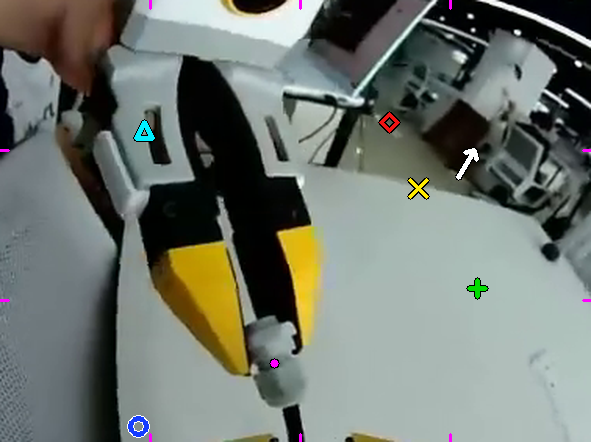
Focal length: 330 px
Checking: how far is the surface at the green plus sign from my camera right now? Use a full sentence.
The z-distance from the camera to the surface at the green plus sign is 49.6 cm.
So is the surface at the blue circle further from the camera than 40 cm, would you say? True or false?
false
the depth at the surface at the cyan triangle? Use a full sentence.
The distance from the camera to the surface at the cyan triangle comes out to 10.6 cm.
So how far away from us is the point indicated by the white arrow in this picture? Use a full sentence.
The range from the camera to the point indicated by the white arrow is 309.8 cm.
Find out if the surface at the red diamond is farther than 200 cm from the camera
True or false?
true
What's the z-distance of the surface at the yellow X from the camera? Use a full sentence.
The distance from the camera to the surface at the yellow X is 71.6 cm.
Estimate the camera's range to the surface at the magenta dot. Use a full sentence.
In camera coordinates, the surface at the magenta dot has a depth of 10.9 cm.
